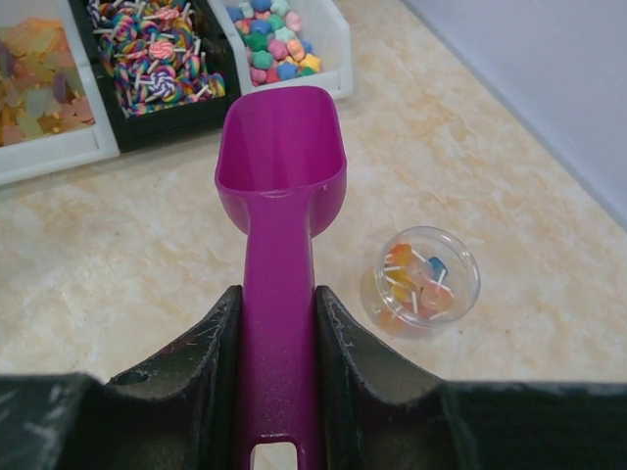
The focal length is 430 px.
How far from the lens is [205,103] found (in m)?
0.39

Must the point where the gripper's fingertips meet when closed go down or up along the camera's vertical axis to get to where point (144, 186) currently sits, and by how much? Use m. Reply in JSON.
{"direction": "up", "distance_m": 0.067}

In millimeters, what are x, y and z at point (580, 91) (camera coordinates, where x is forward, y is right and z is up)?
(477, 294, 158)

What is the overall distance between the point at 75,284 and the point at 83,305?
0.02m

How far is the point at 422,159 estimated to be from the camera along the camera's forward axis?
0.47 metres

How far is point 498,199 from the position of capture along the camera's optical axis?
18.27 inches

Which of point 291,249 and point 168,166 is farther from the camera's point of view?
point 168,166

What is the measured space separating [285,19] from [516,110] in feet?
0.99

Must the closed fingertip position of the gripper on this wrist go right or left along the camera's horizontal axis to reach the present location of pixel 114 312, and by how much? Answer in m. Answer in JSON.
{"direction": "left", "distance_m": 0.152}

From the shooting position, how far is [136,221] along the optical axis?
37.4 cm

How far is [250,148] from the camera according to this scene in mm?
220

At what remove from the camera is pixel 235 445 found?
99 millimetres

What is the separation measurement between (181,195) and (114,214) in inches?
2.45

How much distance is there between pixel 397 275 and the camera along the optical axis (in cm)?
37.2

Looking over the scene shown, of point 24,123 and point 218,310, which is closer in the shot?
point 218,310

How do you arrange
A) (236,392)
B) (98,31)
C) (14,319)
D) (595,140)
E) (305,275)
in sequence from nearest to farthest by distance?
(236,392), (305,275), (14,319), (98,31), (595,140)

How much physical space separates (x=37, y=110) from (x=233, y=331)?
37.8 centimetres

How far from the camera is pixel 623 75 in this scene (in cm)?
43.8

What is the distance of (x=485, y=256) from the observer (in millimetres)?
430

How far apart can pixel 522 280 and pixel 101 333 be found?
39.1 cm

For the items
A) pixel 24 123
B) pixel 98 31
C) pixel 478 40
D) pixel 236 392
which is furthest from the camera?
pixel 478 40

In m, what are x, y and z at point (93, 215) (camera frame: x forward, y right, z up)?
(0.368, -0.197, 0.017)

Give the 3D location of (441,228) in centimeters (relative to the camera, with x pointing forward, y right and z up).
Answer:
(43.4, 12.8, 0.6)

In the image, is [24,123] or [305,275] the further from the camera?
[24,123]

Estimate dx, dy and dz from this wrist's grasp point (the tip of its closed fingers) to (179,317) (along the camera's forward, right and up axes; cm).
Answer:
(19.8, -10.1, -4.7)

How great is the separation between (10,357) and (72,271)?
0.08 m

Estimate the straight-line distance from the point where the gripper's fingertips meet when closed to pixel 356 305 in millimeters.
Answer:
242
